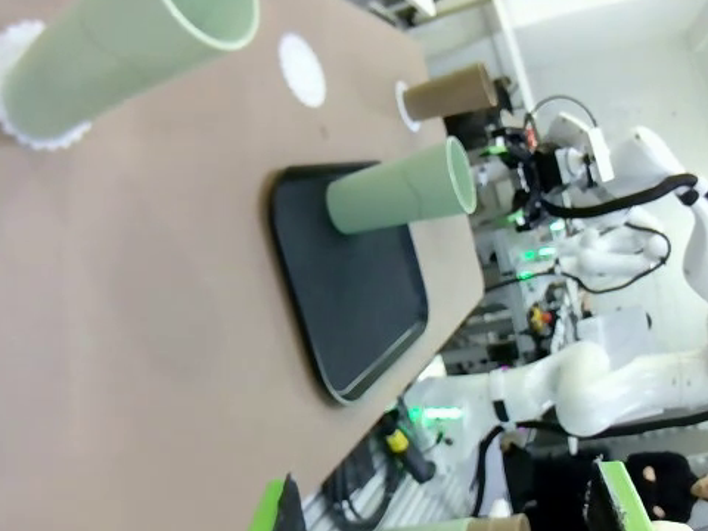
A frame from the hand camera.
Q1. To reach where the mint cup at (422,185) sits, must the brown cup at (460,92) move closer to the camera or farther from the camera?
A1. Closer.

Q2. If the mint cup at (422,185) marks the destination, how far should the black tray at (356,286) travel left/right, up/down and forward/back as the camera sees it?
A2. 7.8 centimetres to the right, 10.7 centimetres up and 8.8 centimetres back.

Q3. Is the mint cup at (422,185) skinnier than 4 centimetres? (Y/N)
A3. N.

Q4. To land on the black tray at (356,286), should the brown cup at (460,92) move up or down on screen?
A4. Down.

